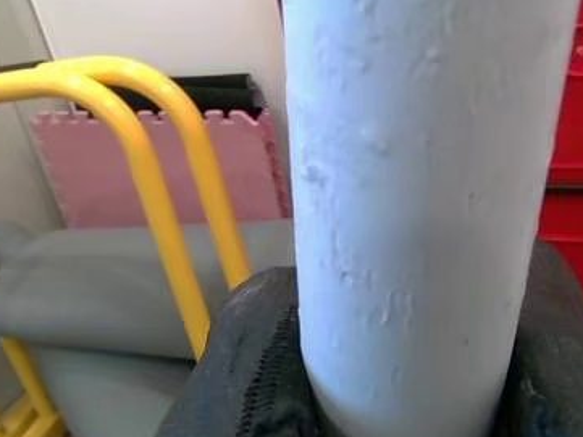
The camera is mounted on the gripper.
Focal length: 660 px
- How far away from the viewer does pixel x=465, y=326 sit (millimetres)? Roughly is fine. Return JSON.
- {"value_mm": 59}
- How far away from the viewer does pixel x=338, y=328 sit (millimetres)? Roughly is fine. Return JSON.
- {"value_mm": 61}
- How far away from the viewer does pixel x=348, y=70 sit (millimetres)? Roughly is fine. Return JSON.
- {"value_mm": 56}
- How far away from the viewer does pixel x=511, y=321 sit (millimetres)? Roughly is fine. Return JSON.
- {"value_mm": 63}
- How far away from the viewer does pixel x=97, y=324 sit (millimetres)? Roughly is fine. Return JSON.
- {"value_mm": 1003}
